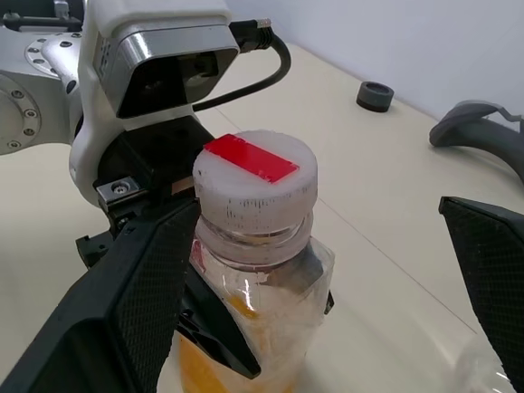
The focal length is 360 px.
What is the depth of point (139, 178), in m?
0.141
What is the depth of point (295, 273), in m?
0.127
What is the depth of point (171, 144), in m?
0.150
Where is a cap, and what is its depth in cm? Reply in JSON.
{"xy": [244, 200], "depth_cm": 10.3}
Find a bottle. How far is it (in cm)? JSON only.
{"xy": [256, 253], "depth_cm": 11.5}
